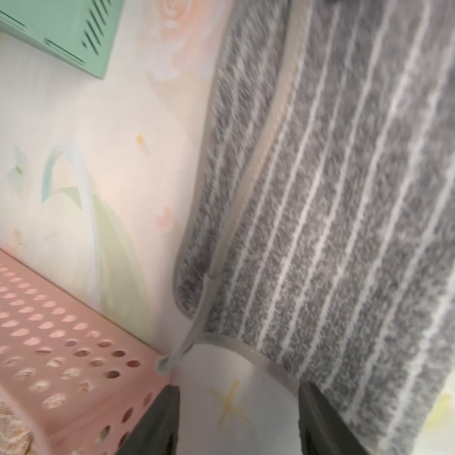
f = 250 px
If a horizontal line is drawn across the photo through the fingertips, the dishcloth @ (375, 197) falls above it.
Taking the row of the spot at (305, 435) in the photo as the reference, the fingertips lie above it.
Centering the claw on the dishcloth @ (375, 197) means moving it 57 mm to the right and 53 mm up.
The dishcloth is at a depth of 109 mm.
